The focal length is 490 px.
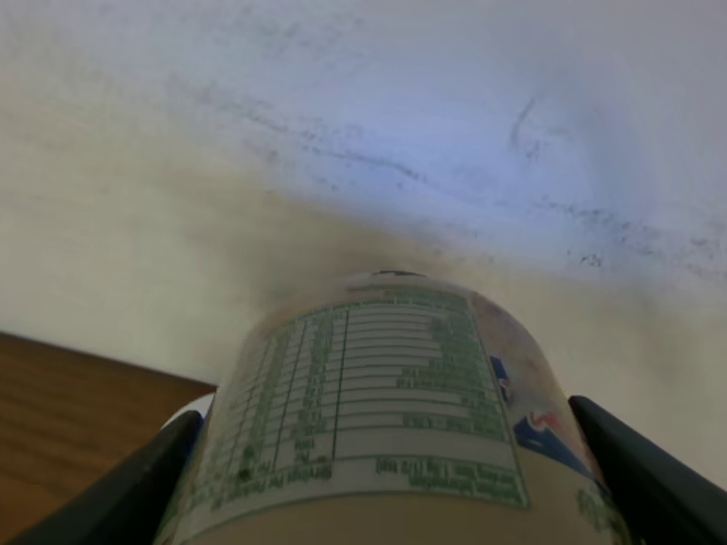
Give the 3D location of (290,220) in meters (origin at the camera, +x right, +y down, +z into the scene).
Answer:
(-0.023, -0.017, 0.159)

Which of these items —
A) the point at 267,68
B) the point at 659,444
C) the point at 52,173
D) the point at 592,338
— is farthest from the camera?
the point at 659,444

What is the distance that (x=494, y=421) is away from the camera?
6.2 cm

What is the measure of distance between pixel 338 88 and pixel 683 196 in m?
0.101

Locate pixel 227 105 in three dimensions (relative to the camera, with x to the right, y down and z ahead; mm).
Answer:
(-37, -46, 134)

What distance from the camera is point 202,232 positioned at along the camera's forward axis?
0.167 m

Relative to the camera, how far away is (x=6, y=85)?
139 millimetres

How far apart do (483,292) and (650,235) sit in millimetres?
54

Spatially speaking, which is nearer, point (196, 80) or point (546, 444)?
point (546, 444)

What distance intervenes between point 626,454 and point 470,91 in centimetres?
9.1

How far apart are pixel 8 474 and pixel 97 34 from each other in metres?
0.164

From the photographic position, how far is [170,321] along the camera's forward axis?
202 millimetres

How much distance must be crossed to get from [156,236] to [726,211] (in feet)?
0.586

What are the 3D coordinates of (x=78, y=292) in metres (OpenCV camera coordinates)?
(-0.113, 0.008, 0.196)

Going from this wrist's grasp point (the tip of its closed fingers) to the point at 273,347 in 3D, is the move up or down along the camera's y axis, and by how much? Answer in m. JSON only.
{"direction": "up", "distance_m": 0.022}

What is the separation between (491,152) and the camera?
13.4 cm

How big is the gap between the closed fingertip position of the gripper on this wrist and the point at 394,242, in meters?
0.079

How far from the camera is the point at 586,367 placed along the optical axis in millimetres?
191

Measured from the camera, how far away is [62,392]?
212mm

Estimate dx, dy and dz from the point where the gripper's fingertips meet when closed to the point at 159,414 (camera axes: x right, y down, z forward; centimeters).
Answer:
(-9.1, 2.8, 12.2)

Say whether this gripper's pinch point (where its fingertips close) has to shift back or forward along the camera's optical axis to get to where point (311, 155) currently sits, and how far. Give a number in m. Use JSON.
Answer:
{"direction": "forward", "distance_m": 0.047}

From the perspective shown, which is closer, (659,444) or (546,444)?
(546,444)

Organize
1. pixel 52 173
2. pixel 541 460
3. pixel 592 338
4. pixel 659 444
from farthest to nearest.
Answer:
pixel 659 444
pixel 592 338
pixel 52 173
pixel 541 460

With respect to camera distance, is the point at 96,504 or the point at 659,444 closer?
the point at 96,504

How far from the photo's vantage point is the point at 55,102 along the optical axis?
14.0cm

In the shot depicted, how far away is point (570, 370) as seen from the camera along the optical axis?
7.64 inches

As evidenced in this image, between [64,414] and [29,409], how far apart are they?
1.3cm
